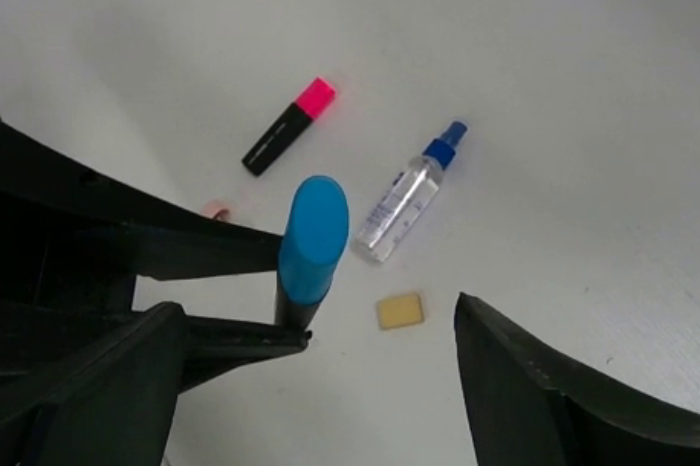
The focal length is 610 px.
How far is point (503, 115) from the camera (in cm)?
49.5
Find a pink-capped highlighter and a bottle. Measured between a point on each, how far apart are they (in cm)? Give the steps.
Pink-capped highlighter: at (315, 100), depth ≈ 54.1 cm
Bottle: at (418, 184), depth ≈ 47.5 cm
Gap across the image ≈ 11.6 cm
Depth gap = 54.1 − 47.5 = 6.6 cm
Straight-line distance = √(gap across the image² + depth gap²) = √(11.6² + 6.6²) = 13.3 cm
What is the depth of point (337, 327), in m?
0.488
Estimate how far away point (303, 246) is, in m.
0.155
